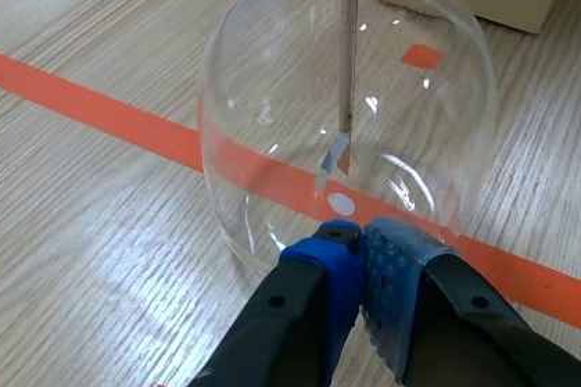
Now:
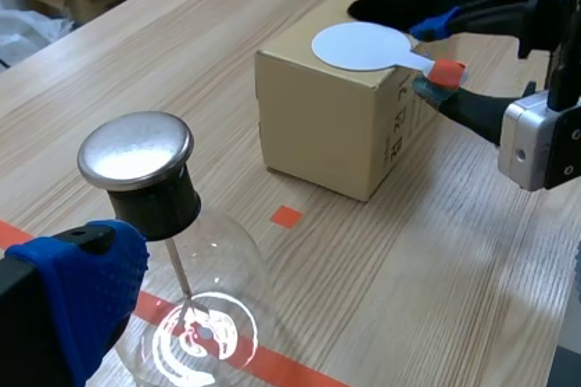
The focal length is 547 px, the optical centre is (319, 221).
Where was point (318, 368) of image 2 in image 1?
[533, 257]
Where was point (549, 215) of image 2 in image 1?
out of view
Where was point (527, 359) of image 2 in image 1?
out of view
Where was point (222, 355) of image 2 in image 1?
hidden
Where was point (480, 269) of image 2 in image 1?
out of view
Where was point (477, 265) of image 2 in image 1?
out of view
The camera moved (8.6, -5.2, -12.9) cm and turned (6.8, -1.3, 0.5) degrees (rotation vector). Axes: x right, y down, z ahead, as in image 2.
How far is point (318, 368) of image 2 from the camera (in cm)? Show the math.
Match in image 1: (533, 257)
Lens distortion: small
With the camera's turn undone = (533, 257) rotated by (-6.8, 1.3, -0.5) degrees = (551, 322)
Shift in x = 551 − 318 = 233 px
Pixels from centre = 551 − 319 = 232 px
Depth = (focal length × move right − pixels from centre × move ahead) / shift = (547 × 8.6 − 232 × (-12.9)) / 233 = (4704.2 − (-2992.8)) / 233 = 7697 / 233 = 33.0 cm
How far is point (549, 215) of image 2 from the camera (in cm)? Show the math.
Match in image 1: out of view, so can't triangulate
Depth ≈ 41.4 cm
